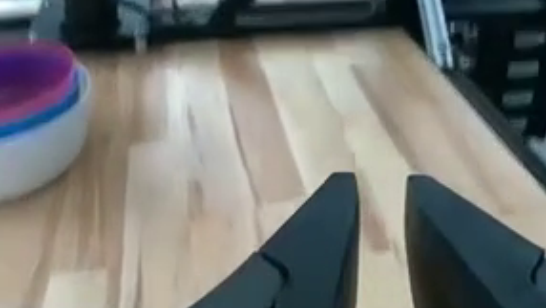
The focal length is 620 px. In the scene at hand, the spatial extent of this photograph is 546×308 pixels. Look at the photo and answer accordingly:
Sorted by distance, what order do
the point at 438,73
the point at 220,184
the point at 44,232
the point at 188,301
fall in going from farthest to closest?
1. the point at 438,73
2. the point at 220,184
3. the point at 44,232
4. the point at 188,301

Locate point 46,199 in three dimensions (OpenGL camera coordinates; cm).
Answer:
(-16.6, -3.3, -47.8)

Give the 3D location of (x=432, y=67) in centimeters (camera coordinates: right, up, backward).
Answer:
(17.4, 9.4, -65.6)

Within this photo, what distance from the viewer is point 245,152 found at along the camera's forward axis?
20.70 inches

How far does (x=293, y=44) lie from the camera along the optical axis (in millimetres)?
707

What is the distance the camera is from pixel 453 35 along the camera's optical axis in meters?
0.765

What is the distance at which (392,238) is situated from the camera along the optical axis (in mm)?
432

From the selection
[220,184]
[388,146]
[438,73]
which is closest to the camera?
[220,184]

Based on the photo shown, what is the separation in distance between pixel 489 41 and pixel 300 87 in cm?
30.2

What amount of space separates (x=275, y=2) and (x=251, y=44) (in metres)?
0.098

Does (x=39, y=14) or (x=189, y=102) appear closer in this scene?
(x=189, y=102)

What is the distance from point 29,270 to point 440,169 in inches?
12.14

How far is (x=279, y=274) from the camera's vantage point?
0.071 m

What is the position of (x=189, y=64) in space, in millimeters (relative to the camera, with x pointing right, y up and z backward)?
(-87, 97, -666)

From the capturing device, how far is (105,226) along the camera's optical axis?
0.451 m

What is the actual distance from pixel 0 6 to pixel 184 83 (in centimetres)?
30.6

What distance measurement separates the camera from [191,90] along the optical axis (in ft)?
2.021

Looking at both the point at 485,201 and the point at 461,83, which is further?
the point at 461,83

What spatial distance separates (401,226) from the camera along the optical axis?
441mm

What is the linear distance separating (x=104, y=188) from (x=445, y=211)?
42.9cm

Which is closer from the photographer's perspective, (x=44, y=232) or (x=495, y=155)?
(x=44, y=232)

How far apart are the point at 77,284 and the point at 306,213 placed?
13.77 inches

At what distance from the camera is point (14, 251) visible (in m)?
0.433
